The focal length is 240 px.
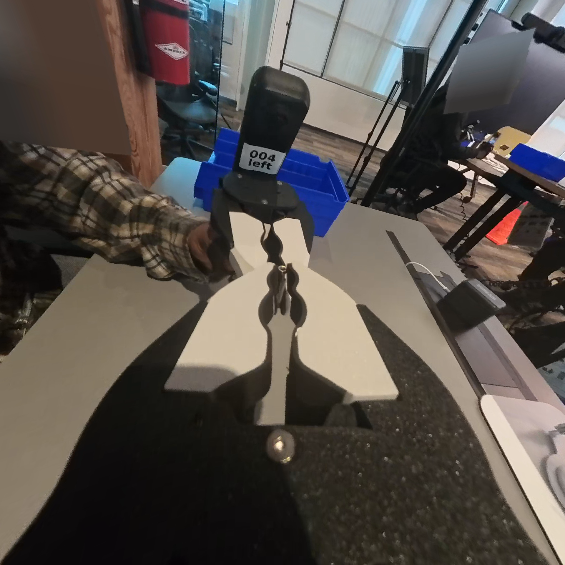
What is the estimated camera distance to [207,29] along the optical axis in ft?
9.047

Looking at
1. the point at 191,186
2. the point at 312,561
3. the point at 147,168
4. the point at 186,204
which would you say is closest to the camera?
the point at 312,561

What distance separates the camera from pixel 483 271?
238.8 cm

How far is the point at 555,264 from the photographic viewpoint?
5.689 ft

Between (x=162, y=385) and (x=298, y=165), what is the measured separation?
64.0 cm

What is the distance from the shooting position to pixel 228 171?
412 millimetres

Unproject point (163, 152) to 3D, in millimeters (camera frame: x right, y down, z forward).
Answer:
(-1073, -1174, 2142)

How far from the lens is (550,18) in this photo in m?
3.238

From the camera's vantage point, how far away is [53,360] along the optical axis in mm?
239

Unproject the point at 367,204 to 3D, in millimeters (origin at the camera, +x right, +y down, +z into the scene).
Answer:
(475, -439, 1327)

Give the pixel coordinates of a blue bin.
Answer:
(308, 189)

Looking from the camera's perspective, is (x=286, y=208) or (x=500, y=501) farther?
(x=286, y=208)

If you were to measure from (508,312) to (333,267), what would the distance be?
229.3 centimetres

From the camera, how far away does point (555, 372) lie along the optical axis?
118.6cm

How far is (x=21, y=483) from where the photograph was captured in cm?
18.0

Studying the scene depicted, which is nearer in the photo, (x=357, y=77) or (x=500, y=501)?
(x=500, y=501)

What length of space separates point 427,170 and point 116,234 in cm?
247.2

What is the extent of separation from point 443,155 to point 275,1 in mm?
3274
